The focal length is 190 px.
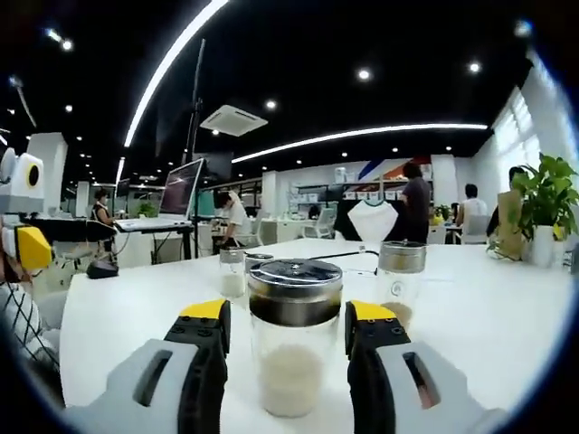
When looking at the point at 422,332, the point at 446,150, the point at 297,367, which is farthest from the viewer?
the point at 446,150

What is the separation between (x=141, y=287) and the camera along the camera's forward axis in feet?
0.939

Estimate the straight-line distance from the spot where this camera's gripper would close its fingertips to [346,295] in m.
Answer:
0.238

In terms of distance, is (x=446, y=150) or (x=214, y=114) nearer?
(x=214, y=114)

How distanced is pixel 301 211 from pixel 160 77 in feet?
16.346

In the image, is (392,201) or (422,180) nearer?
(392,201)

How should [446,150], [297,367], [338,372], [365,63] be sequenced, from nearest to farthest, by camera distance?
[297,367] → [338,372] → [365,63] → [446,150]

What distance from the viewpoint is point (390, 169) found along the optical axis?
463.6cm

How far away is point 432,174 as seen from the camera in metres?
3.691

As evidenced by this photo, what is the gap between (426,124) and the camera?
248.1 centimetres

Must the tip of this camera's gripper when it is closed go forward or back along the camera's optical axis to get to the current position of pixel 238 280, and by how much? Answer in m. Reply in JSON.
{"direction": "forward", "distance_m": 0.188}

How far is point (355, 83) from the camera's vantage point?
2.282 m

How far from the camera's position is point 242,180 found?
5.853m

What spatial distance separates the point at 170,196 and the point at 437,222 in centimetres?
294.0

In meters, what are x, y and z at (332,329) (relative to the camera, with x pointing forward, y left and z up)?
(0.090, -0.024, -0.062)

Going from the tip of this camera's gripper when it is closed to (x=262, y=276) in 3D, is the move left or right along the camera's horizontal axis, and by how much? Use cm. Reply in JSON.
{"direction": "left", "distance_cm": 2.4}

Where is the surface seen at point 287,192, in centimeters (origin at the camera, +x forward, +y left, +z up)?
(613.0, 2.4, 77.7)

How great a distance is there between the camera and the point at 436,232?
6.521 feet

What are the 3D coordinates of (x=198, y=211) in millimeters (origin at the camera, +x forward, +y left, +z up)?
(1786, 904, 52)

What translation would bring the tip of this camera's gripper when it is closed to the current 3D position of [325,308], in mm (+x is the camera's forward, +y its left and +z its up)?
(-43, -7, 10)

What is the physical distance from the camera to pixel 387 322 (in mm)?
72

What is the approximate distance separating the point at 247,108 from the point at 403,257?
330.2 cm

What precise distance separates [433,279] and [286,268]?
43.1cm

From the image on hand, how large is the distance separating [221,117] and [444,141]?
5.148m

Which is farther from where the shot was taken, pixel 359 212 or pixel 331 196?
pixel 331 196

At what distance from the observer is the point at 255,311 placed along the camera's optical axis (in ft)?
0.286
